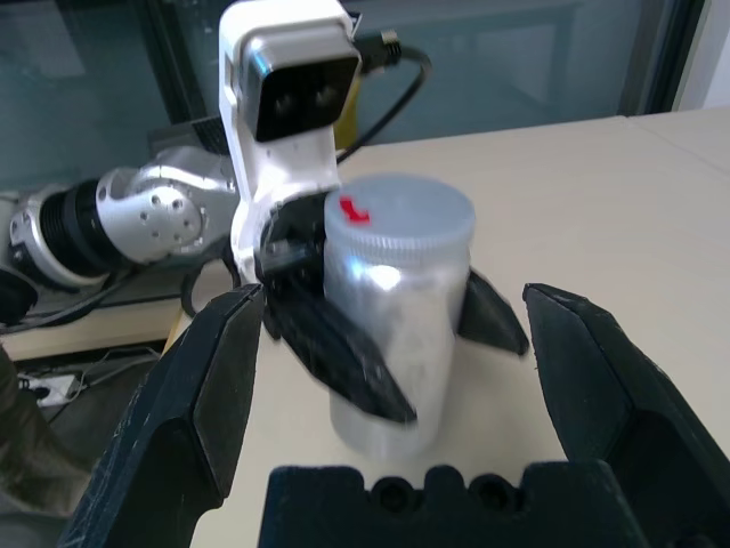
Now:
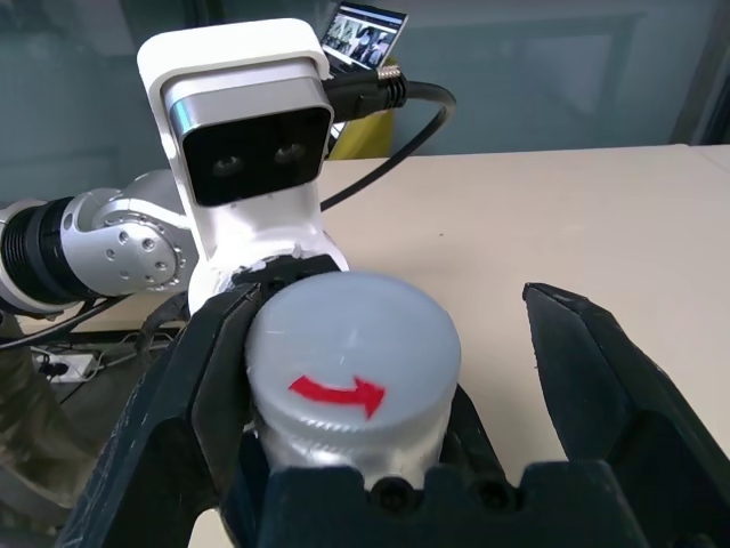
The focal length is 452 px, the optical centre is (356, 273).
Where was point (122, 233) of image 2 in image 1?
[154, 197]
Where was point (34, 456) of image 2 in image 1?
[27, 475]
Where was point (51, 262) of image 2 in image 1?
[89, 232]
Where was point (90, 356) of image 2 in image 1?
[71, 377]
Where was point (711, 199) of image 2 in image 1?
[655, 160]
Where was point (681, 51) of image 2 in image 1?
[616, 38]
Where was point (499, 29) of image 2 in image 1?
[449, 25]
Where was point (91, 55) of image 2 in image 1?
[48, 72]
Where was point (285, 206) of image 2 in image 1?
[306, 154]
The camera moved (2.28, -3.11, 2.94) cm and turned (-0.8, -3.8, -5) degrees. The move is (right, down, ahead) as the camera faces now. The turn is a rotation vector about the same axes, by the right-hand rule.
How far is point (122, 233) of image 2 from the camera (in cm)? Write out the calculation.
Match in image 1: (154, 197)
Lens distortion: small
Without the rotation = (154, 197) rotated by (0.8, 3.8, 5) degrees = (196, 177)
Parallax in x = 196 − 122 = 74 px
Pixels from centre = 196 − 356 = -160 px
Depth = (focal length × move right − pixels from centre × move ahead) / parallax = (452 × 2.28 − (-160) × 2.94) / 74 = (1030.56 − (-470.4)) / 74 = 1500.96 / 74 = 20.3 cm
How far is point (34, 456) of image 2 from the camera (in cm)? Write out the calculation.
Match in image 1: (27, 475)
Lens distortion: small
Without the rotation = (27, 475) rotated by (0.8, 3.8, 5) degrees = (57, 432)
Parallax in y = 432 − 456 = -24 px
Pixels from centre = 432 − 273 = 159 px
Depth = (focal length × move down − pixels from centre × move ahead) / parallax = (452 × (-3.11) − 159 × 2.94) / (-24) = (-1405.72 − 467.46) / (-24) = -1873.18 / (-24) = 78.0 cm
